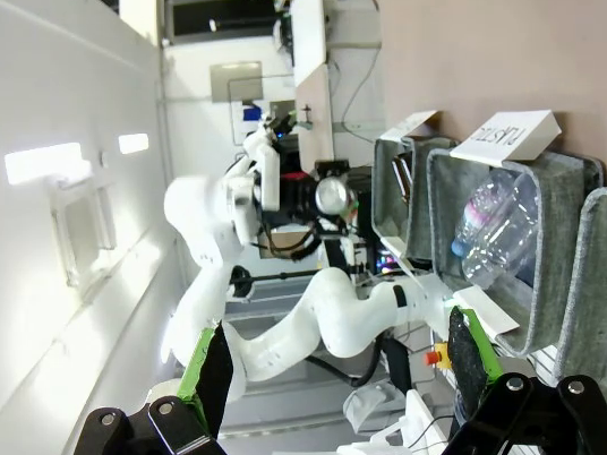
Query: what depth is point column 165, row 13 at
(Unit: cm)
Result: 493.4
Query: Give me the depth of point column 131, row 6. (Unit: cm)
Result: 434.5
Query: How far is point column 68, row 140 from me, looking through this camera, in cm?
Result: 258.3
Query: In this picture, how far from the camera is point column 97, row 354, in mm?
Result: 2595
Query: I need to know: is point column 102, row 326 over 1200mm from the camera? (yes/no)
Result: Yes
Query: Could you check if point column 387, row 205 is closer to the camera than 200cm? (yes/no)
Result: Yes
